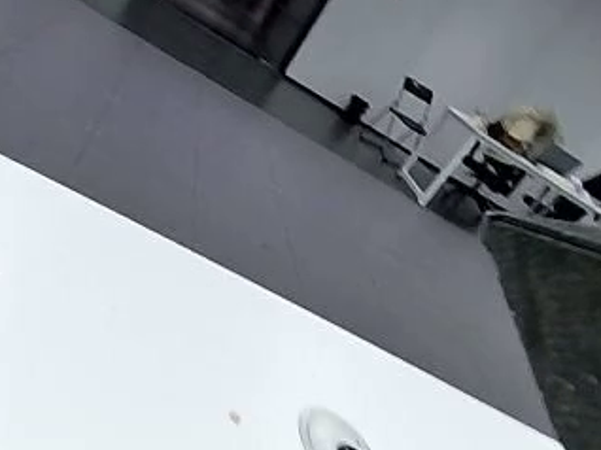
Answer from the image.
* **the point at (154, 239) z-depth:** 43 centimetres
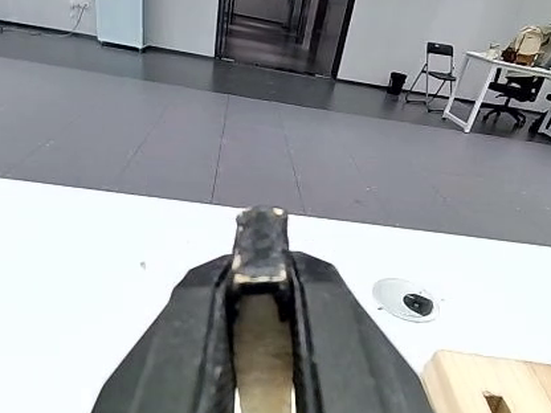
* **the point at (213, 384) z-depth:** 6 centimetres
